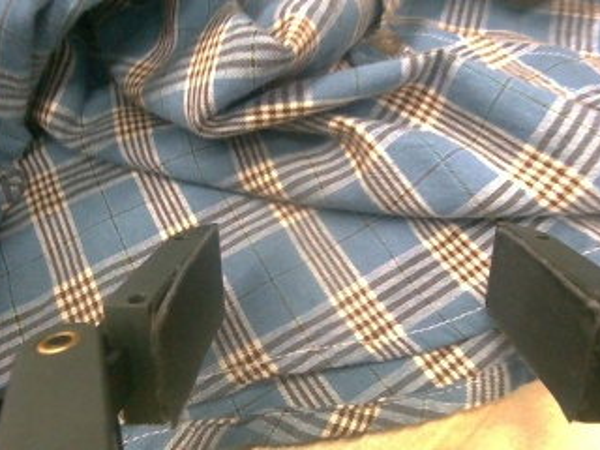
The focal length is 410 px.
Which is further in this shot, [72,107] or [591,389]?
[72,107]

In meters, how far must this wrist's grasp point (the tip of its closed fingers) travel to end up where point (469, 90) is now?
0.064

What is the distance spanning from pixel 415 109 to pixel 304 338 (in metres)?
0.082

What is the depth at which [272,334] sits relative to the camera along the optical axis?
0.419ft

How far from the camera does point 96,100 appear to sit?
15.4cm

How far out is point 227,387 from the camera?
0.411 feet

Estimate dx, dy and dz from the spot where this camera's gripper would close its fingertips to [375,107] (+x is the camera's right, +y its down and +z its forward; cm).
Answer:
(1.0, -4.5, 1.7)

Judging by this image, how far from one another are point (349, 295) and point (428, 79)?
0.074 metres

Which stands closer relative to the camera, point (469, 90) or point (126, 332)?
point (126, 332)

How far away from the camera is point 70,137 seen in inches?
5.87

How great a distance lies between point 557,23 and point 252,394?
0.187 m

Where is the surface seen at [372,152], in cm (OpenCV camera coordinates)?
(2.0, -1.9, 10.9)

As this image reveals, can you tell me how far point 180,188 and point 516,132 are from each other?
112mm

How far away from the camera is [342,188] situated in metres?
0.116

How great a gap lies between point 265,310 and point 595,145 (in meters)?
0.114

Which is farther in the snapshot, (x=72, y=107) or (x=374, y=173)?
(x=72, y=107)

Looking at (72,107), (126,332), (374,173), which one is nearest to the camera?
(126,332)

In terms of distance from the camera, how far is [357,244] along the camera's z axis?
0.382ft

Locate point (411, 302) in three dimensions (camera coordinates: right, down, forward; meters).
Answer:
(0.031, 0.022, 0.111)

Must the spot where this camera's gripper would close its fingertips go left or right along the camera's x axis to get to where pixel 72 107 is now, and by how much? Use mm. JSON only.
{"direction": "left", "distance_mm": 97}

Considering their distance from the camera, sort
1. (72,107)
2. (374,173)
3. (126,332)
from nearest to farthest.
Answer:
1. (126,332)
2. (374,173)
3. (72,107)

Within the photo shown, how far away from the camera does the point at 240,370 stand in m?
0.124

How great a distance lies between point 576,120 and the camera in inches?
4.74

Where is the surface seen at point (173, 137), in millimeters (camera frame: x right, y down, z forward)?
(-45, -31, 147)

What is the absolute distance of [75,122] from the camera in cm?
15.0

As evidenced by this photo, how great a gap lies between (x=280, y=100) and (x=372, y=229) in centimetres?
4.8
